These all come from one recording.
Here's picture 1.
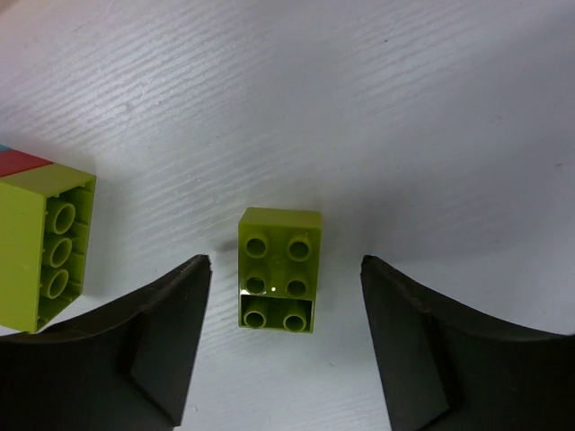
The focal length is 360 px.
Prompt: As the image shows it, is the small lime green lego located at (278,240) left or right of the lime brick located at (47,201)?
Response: Right.

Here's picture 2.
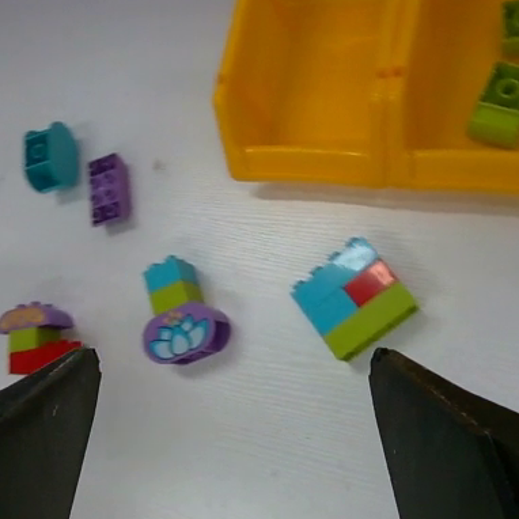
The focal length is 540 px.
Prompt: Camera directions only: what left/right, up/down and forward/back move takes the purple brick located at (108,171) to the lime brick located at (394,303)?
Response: Right by 8.4in / down by 4.4in / back by 4.9in.

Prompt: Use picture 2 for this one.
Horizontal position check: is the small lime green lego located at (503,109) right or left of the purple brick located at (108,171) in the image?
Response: Right.

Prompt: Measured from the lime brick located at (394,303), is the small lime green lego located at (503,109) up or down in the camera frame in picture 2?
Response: Up.

